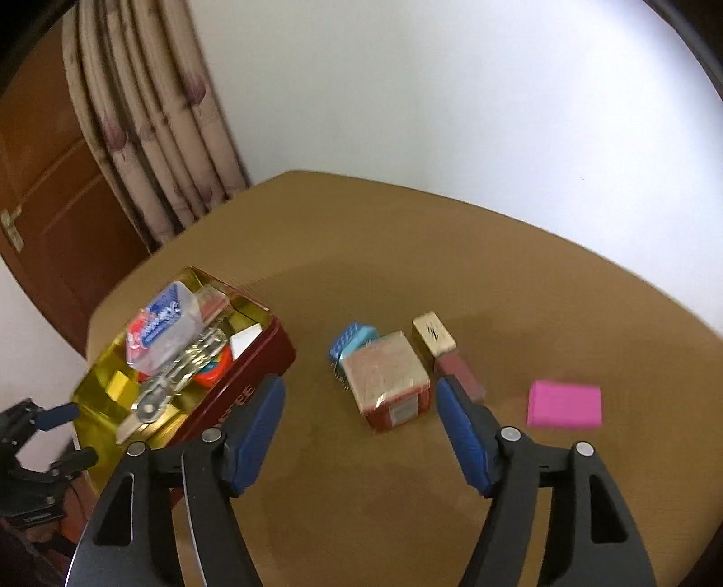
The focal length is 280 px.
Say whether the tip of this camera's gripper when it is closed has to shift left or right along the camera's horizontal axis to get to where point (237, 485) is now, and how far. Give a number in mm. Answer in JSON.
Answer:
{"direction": "left", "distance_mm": 33}

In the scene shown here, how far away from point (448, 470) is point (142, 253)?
108.7cm

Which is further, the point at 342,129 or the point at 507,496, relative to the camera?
the point at 342,129

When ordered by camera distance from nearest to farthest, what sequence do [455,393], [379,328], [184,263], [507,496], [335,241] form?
[507,496] < [455,393] < [379,328] < [335,241] < [184,263]

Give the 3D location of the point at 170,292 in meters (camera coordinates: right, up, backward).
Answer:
(-0.178, 0.014, -0.223)

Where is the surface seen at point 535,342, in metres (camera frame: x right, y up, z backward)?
(0.137, -0.028, -0.184)

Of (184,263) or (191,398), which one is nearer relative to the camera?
(191,398)

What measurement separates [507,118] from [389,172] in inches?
9.84

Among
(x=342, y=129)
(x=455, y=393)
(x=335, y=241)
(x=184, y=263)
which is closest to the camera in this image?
(x=455, y=393)

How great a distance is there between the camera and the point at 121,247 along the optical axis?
709 mm

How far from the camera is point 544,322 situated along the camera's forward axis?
0.193m

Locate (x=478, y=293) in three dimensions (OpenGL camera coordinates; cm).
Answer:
(10.6, 1.1, -23.0)

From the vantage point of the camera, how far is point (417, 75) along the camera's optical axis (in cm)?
29.4

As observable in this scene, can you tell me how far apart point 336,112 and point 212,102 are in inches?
21.96

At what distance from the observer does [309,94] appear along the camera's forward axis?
1.448 ft

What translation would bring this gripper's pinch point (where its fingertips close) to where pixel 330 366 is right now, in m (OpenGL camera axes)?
(-0.022, -0.010, -0.082)

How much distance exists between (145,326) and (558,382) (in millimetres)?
358

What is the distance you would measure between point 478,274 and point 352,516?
0.224 meters

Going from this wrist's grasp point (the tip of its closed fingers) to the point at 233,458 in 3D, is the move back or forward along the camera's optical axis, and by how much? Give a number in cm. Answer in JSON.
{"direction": "back", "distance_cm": 6.7}

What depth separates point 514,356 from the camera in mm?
182

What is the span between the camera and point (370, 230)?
33.0 centimetres

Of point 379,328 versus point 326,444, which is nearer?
point 326,444

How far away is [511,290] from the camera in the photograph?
0.224 metres

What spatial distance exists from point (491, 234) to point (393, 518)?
0.945 ft

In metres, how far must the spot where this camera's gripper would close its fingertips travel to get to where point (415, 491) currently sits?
0.082

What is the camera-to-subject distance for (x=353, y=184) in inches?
17.32

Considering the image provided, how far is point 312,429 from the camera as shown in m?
0.179
